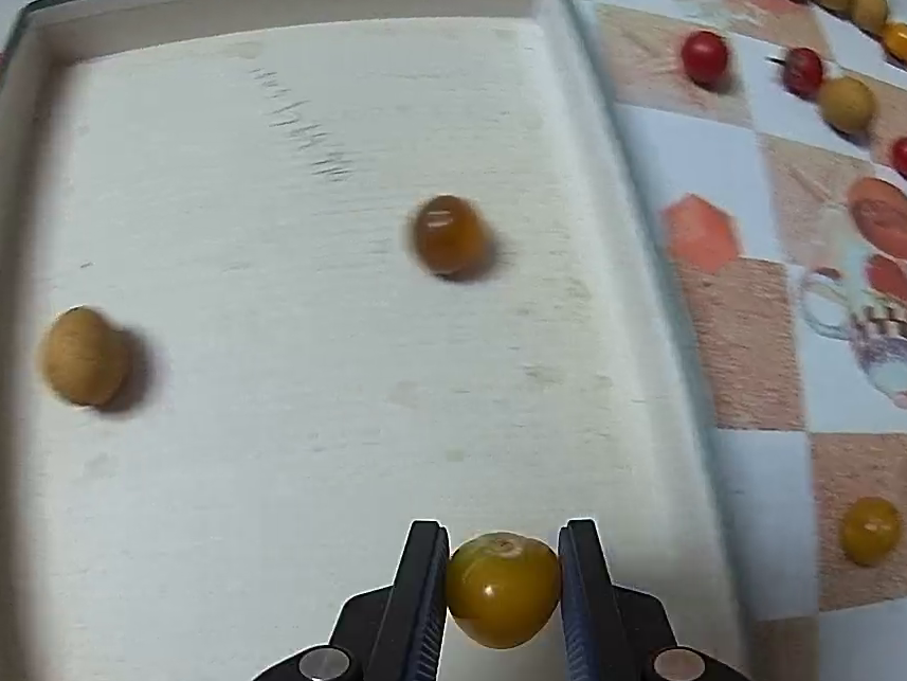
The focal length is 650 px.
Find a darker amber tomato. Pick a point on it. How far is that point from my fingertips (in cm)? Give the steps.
Where the fingertips would meet: pixel (502, 542), depth: about 13.1 cm
Darker amber tomato: pixel (451, 234), depth: about 18.0 cm
Forward = object depth - fingertip depth = 18.0 - 13.1 = 4.9 cm
Right of the fingertips: about -1.4 cm
Down from the fingertips: about -7.3 cm
Distance = sqrt(forward^2 + right^2 + down^2) = sqrt(4.9^2 + (-1.4)^2 + (-7.3)^2) = 8.9 cm
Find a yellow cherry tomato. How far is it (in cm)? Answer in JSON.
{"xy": [503, 590], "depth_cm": 10.6}
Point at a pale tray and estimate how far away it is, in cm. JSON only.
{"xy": [285, 476], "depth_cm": 16.7}
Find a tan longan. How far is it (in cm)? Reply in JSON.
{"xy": [85, 355], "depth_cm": 14.7}
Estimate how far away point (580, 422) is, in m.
0.188
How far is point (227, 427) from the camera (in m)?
0.168
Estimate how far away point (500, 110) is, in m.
0.220
